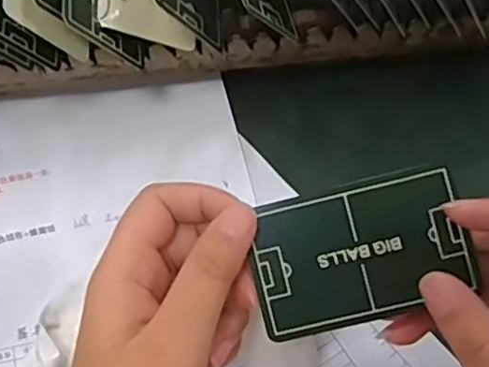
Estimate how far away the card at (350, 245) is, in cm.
24.6
